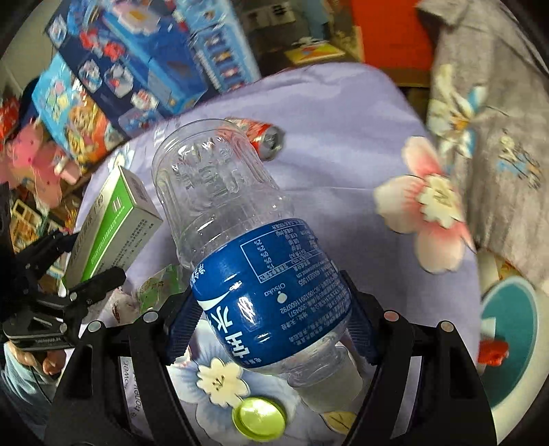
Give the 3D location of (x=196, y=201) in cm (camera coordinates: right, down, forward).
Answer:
(-3.5, -0.9, 9.5)

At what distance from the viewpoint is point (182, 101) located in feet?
1.259

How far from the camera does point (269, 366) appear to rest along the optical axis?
7.0 cm

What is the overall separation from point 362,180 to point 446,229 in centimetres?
11.7

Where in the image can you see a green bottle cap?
[259,419]

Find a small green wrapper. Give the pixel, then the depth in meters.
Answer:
(161, 281), 0.233 meters

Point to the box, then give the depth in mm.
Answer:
[110, 226], 116 mm

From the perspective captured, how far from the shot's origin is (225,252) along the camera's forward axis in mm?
78

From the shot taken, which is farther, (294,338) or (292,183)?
(292,183)

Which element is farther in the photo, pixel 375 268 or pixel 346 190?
pixel 346 190

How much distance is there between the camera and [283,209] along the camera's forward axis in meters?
0.099

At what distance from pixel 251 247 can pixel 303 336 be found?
0.039 metres

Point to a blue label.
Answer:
(261, 274)

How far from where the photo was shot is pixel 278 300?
0.073 m

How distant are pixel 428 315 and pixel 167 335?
0.693 ft

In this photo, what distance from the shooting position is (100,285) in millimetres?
110

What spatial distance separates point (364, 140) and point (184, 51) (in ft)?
1.179

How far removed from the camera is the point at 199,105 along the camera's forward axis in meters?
0.374

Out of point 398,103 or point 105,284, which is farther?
point 398,103

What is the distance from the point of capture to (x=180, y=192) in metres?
0.098

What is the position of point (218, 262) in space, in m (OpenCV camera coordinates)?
(-0.020, 0.016, 0.078)
